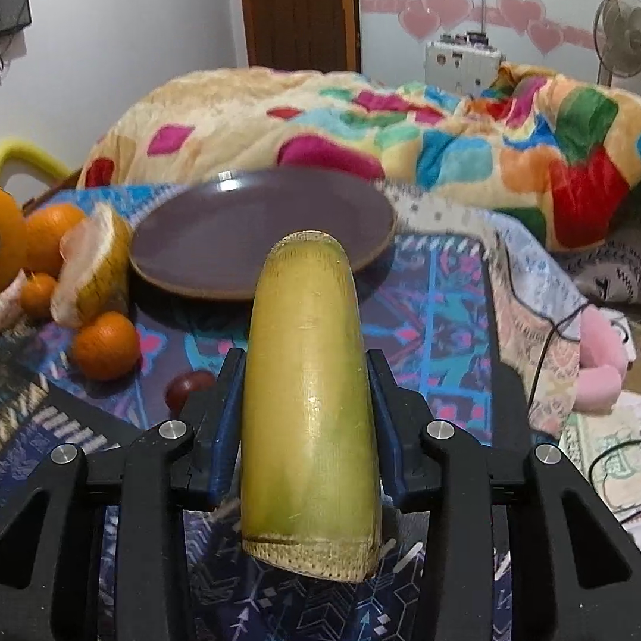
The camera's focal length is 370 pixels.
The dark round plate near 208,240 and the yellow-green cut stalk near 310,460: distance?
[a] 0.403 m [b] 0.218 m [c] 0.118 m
b
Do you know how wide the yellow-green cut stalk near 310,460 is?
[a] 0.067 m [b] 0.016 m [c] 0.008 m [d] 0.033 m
d
